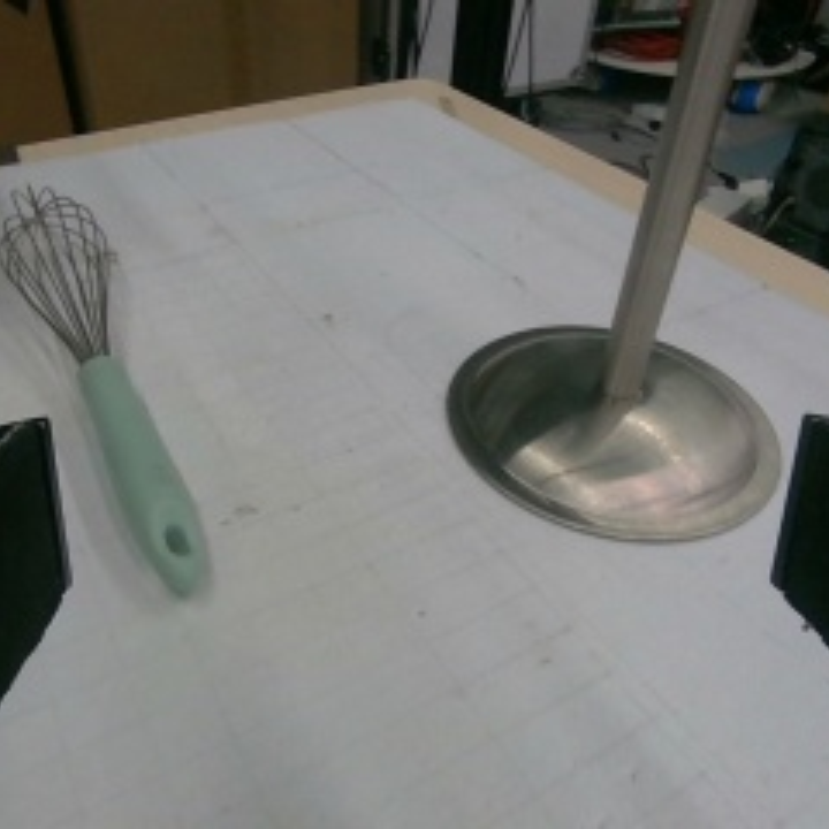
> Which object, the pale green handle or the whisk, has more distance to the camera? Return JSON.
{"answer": "whisk"}
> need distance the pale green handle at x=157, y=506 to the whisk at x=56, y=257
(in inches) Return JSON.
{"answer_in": 10.0}
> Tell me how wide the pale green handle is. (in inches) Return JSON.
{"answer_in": 0.9}
